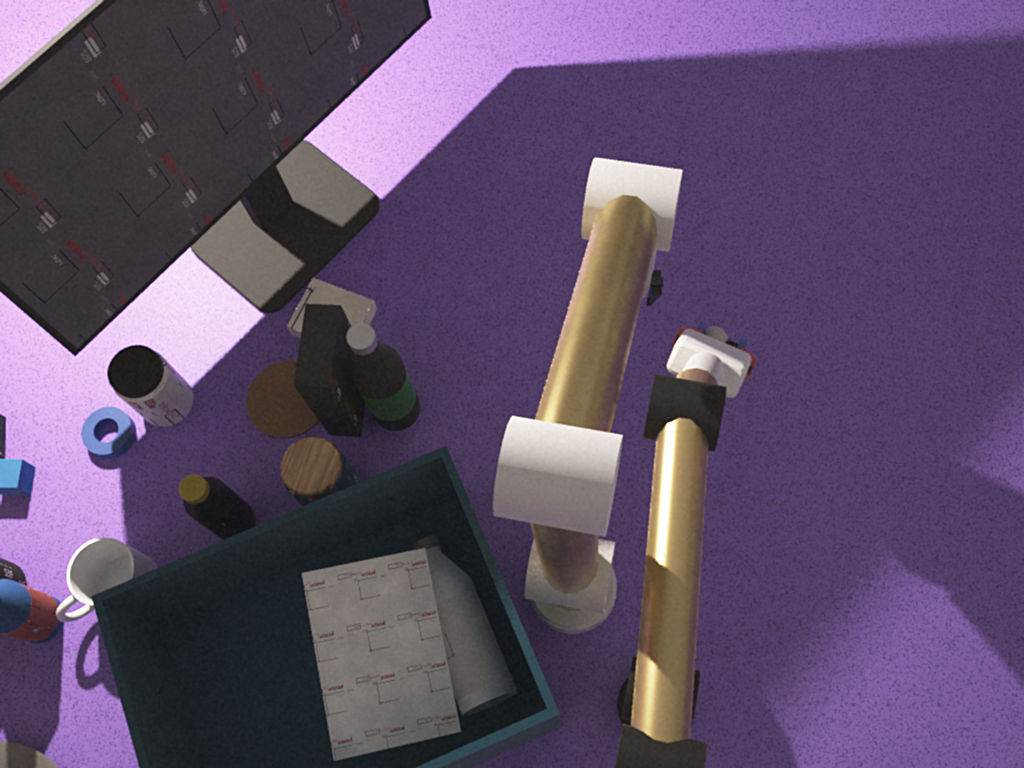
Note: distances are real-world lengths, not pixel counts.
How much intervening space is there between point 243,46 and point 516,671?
750 mm

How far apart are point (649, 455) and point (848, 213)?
417 millimetres

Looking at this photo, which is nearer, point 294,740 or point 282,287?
point 294,740

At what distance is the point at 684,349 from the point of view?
1182 mm

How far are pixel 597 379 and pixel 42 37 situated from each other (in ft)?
3.886

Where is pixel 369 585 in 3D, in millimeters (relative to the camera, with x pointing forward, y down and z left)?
(1239, 221, 156)

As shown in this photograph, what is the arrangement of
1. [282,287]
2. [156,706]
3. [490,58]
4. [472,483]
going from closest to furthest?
[156,706], [472,483], [282,287], [490,58]

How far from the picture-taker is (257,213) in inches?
57.01

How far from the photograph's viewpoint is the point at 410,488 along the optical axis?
125.5 centimetres

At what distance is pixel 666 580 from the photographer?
94.3 centimetres

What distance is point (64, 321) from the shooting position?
1.266m

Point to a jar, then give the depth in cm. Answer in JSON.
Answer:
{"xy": [150, 385], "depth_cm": 131.4}

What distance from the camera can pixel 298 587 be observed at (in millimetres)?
1333

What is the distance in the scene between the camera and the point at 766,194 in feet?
4.838

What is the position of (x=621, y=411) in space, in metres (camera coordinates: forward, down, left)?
(1.384, 0.034, -0.134)

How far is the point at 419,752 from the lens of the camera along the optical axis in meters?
1.258

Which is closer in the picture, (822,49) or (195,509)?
(195,509)

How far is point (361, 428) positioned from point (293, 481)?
0.157 metres

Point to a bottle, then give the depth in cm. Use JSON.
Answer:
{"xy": [216, 506], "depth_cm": 125.1}
